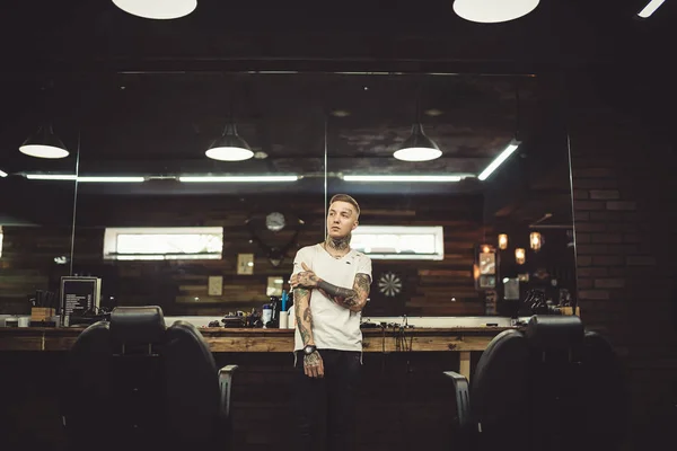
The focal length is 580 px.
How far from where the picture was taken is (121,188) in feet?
23.6

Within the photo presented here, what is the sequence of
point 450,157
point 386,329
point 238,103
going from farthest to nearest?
point 450,157
point 238,103
point 386,329

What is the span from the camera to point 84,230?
22.5 feet

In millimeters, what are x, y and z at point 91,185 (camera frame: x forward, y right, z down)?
(6887, -2917, -474)

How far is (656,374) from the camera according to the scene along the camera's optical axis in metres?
4.50

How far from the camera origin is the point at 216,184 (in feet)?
24.5

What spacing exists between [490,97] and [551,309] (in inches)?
90.9

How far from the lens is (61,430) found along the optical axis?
4449 millimetres

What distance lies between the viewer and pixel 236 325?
4.24 metres

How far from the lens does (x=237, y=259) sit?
7613 mm

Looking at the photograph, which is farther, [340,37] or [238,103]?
[238,103]

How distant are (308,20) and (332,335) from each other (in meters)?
2.51

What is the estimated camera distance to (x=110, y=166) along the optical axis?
7.12 meters

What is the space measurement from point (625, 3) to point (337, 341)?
333cm

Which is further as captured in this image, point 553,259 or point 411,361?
point 553,259

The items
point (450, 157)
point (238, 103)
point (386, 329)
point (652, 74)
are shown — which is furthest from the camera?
point (450, 157)

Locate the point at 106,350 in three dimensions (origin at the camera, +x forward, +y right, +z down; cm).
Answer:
(268, -107, 57)

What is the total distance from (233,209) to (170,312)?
1.71 m

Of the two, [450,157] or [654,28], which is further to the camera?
[450,157]

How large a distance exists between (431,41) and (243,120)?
2759 mm

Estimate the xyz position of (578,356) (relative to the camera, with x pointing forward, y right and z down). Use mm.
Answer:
(2527, 1041, 571)

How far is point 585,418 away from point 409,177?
5332mm

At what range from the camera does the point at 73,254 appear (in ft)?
20.7
